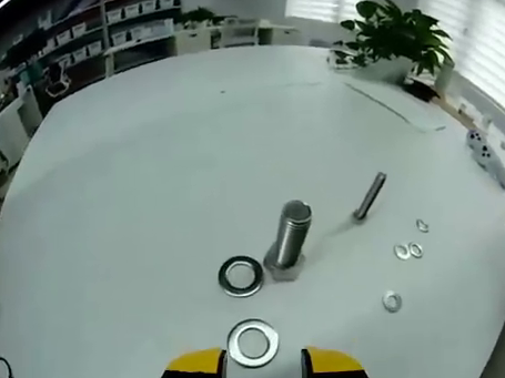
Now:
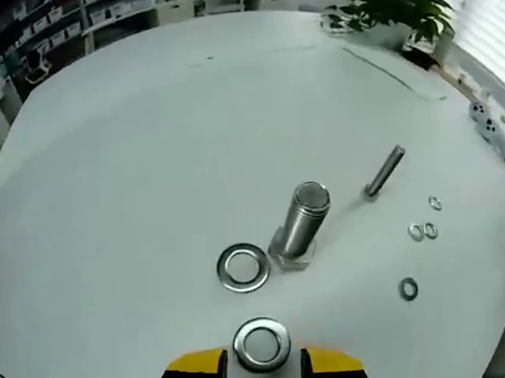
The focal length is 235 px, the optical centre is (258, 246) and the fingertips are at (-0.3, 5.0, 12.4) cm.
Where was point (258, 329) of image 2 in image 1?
[249, 329]
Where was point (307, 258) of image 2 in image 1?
[297, 270]
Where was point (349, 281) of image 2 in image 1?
[335, 292]
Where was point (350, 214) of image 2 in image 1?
[339, 235]
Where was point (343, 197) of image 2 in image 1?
[333, 221]
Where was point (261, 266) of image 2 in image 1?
[256, 276]
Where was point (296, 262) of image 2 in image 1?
[287, 272]
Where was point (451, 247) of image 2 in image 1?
[437, 267]
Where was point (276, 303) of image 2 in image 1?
[269, 308]
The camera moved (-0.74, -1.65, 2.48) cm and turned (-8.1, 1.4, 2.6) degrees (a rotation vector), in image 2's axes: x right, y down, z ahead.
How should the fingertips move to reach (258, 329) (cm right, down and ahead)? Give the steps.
Match in image 1: (249, 329)
Lens distortion: small
Corrected for the turn = (249, 329) rotated by (8.1, -1.4, -2.6) degrees = (247, 294)
Parallax in y = 294 - 329 = -35 px
Pixels from centre = 294 - 246 = 48 px
Depth = (focal length × move down - pixels from centre × move ahead) / parallax = (235 × (-1.65) - 48 × 2.48) / (-35) = (-387.75 - 119.04) / (-35) = -506.79 / (-35) = 14.5 cm
Right of the camera ≈ 0.0 cm
Down from the camera ≈ 5.4 cm
From the fingertips = (right, down, depth) - fingertips = (0.0, 5.4, 14.5) - (-0.3, 5.0, 12.4) = (0.3, 0.4, 2.1) cm
Between the fingers? no
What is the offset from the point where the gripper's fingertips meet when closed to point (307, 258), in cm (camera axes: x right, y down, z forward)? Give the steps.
Match in image 1: (297, 270)
Lens distortion: small
Corrected for the turn = (297, 270) rotated by (8.1, -1.4, -2.6) degrees = (291, 235)
Parallax in y = 235 - 258 = -23 px
Pixels from centre = 235 - 246 = -11 px
Depth = (focal length × move down - pixels from centre × move ahead) / parallax = (235 × (-1.65) - (-11) × 2.48) / (-23) = (-387.75 - (-27.28)) / (-23) = -360.47 / (-23) = 15.7 cm
Right of the camera = (x - centre x) × depth / focal length = (307 - 258) × 15.7 / 235 = 3.3 cm
Down from the camera = (y - centre y) × depth / focal length = (258 - 246) × 15.7 / 235 = 0.8 cm
From the fingertips = (right, down, depth) - fingertips = (3.3, 0.8, 15.7) - (-0.3, 5.0, 12.4) = (3.6, -4.2, 3.3) cm
Between the fingers? no
